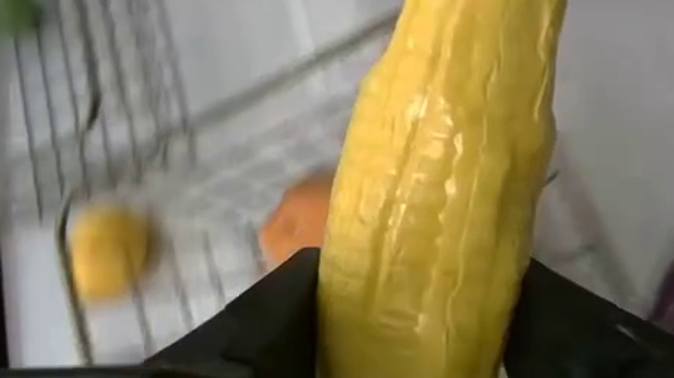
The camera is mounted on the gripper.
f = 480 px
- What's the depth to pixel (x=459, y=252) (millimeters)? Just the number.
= 71
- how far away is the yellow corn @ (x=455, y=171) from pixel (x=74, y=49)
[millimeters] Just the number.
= 436
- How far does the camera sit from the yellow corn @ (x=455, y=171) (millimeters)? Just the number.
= 70
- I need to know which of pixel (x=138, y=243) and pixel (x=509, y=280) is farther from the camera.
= pixel (x=138, y=243)
